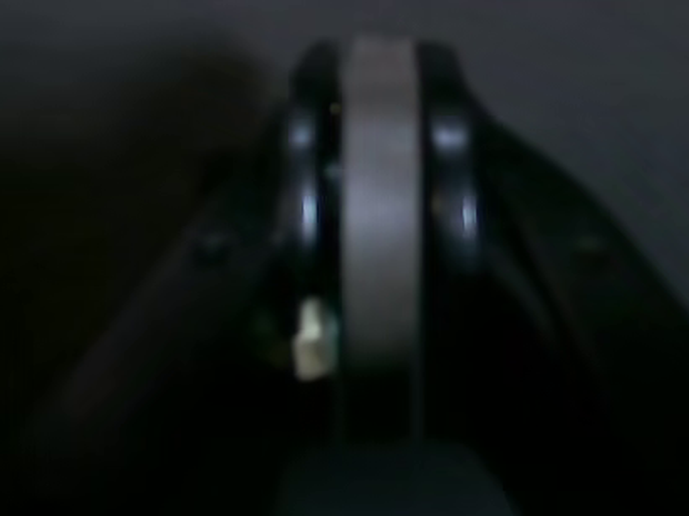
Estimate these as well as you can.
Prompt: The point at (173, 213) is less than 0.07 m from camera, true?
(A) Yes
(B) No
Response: B

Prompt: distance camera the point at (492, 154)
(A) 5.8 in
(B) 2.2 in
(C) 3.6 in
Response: C

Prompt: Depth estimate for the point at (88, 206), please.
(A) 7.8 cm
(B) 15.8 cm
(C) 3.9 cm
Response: B

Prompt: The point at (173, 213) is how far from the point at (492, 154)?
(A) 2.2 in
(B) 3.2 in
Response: B

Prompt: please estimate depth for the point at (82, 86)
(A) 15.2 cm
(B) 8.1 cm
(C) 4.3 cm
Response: A

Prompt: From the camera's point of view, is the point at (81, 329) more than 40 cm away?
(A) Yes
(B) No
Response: B

